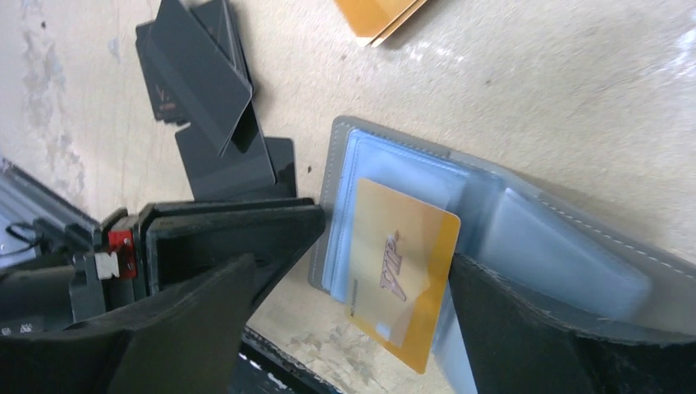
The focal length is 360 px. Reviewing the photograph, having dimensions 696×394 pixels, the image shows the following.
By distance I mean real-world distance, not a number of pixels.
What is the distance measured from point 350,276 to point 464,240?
0.228 feet

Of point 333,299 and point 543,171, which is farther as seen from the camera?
point 333,299

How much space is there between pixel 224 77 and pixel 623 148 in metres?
0.19

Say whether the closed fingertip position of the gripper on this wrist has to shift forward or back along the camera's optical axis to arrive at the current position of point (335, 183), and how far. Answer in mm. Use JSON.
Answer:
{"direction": "forward", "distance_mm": 36}

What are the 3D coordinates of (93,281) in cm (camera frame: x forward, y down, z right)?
(12.7, 2.9, -9.4)

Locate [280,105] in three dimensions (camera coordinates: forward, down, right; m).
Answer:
(0.197, -0.053, -0.041)

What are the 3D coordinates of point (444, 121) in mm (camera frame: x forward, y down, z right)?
(152, -34, 38)

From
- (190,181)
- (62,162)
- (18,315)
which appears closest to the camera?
(18,315)

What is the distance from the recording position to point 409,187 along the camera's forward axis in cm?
15.6

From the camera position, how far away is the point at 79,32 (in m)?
0.29

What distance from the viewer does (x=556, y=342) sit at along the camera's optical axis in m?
0.07

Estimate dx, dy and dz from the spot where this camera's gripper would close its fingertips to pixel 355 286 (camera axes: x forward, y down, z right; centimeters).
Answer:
(4.0, 1.8, 0.2)

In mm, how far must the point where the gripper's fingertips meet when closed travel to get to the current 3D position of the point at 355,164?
50

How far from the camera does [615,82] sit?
11.8 cm

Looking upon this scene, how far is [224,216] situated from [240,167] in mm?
75

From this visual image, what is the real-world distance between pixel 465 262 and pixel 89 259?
135mm

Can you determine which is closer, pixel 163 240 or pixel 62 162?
pixel 163 240

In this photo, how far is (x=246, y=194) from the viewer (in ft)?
0.76

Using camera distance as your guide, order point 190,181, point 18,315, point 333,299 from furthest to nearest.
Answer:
point 190,181, point 333,299, point 18,315

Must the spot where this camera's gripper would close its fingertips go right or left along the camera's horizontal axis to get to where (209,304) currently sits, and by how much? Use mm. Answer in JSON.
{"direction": "left", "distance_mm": 40}

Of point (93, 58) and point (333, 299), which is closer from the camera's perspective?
point (333, 299)

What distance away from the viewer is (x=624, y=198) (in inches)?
4.93

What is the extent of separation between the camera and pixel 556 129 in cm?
13.1

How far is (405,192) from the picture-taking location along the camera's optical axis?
0.16 metres

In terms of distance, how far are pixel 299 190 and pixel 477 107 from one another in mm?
107

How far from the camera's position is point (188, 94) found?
0.21m

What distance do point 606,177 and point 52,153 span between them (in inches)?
19.58
